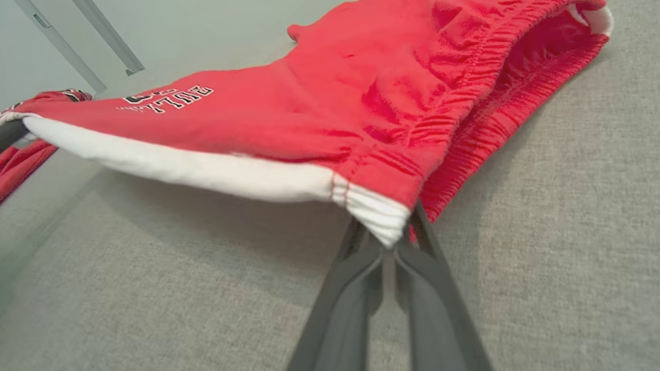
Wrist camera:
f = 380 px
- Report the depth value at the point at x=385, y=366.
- The point at x=385, y=366 sits about 13 cm away.
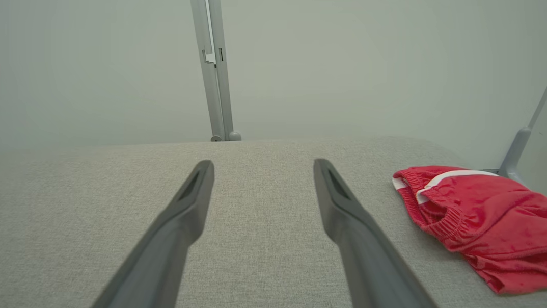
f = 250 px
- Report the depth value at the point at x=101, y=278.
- The point at x=101, y=278 sits about 24 cm away.
